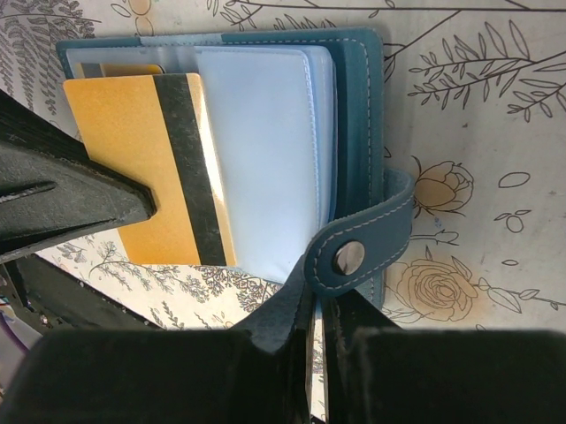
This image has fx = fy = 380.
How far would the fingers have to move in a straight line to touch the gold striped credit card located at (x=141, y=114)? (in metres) 0.088
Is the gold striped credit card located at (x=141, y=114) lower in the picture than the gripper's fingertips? no
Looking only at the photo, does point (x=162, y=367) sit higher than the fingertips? no
